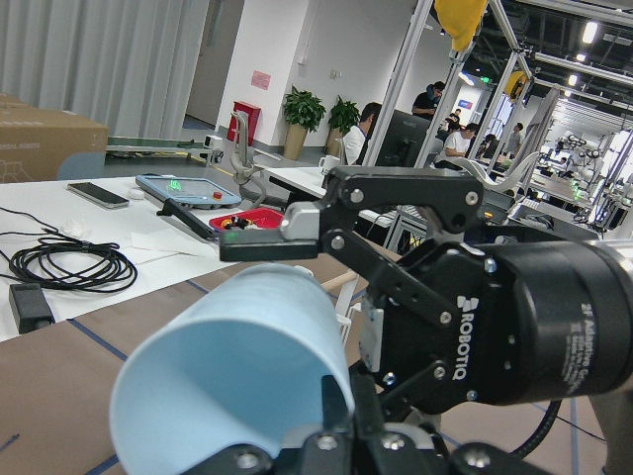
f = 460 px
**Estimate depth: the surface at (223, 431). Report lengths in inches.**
Approximately 7.1in.

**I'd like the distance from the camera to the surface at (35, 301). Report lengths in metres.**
Depth: 0.751m.

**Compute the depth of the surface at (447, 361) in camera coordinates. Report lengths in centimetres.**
The depth is 20.0cm.

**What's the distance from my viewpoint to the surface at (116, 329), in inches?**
Its depth is about 26.7in.

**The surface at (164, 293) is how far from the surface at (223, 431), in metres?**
It's about 0.666m.

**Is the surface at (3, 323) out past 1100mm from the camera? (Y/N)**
N.

